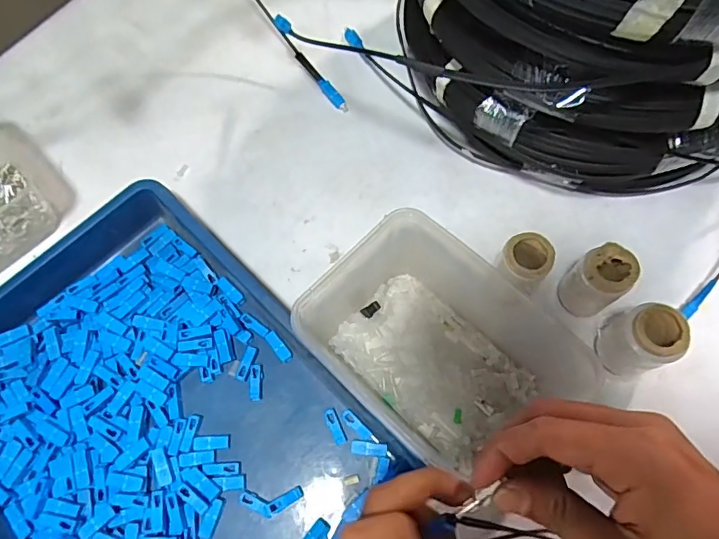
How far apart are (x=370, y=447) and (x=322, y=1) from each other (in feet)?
1.404

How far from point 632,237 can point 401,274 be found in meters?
0.192

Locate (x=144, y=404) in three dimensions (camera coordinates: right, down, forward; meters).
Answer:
(-0.155, 0.097, 0.366)

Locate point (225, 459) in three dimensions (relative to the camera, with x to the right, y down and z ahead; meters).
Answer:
(-0.094, 0.134, 0.357)

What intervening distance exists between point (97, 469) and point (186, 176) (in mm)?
242

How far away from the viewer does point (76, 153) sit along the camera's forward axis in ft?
1.514

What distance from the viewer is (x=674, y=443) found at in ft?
0.664

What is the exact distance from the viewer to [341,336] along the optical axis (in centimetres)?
38.9

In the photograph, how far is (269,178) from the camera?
0.449 m

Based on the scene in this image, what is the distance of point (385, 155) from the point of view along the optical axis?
1.480 ft

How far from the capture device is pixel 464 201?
1.427 feet

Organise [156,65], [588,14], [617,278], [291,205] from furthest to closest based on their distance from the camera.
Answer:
1. [156,65]
2. [291,205]
3. [617,278]
4. [588,14]

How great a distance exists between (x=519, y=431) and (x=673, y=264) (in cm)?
26.6

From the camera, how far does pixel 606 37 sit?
0.280 metres

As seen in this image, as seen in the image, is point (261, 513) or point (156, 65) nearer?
point (261, 513)

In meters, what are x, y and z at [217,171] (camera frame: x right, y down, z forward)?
(-0.126, -0.087, 0.451)

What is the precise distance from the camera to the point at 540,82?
13.02 inches

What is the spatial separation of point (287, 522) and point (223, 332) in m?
0.140

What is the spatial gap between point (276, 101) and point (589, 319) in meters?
0.332

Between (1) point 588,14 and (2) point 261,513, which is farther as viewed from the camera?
(2) point 261,513

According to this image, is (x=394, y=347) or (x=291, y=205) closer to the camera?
(x=394, y=347)

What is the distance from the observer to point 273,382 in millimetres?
378

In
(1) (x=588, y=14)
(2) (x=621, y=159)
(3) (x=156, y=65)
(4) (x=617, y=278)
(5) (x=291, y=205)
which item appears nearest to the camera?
(1) (x=588, y=14)
